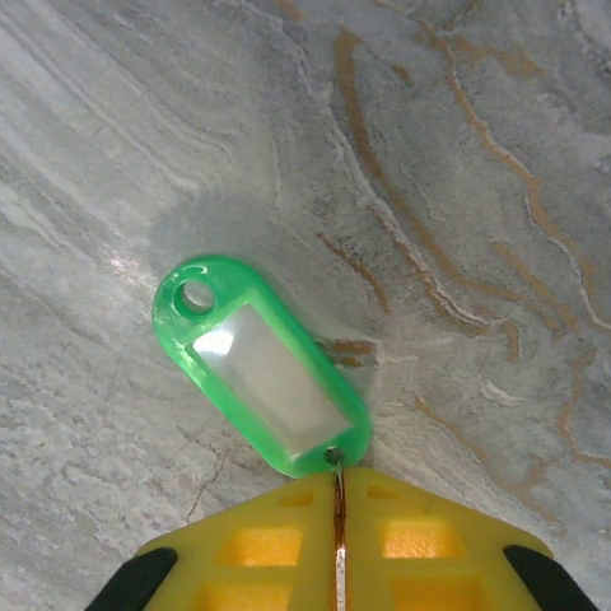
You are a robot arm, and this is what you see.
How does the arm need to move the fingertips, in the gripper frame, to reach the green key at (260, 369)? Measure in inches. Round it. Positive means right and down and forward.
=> -1, -1, +0
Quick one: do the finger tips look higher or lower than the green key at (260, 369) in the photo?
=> lower
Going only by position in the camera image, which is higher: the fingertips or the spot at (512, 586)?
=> the fingertips
